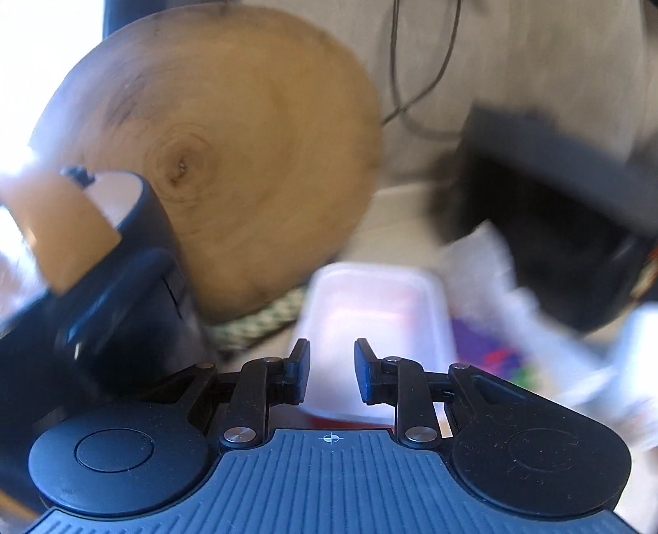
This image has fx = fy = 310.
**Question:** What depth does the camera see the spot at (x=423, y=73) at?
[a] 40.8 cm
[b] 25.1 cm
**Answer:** a

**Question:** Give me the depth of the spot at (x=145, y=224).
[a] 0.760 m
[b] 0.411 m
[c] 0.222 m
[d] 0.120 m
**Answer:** d

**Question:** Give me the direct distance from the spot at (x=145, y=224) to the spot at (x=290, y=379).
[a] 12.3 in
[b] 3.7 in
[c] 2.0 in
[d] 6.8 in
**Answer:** b

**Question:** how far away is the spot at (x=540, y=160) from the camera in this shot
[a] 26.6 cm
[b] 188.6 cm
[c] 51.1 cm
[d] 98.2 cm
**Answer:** a

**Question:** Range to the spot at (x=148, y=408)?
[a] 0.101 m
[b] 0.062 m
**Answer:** b

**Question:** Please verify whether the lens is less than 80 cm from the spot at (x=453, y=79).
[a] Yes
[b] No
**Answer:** a

